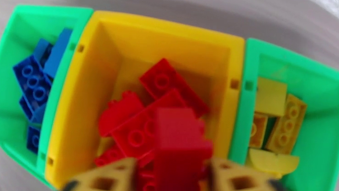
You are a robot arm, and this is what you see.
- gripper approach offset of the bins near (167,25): 3.1 in
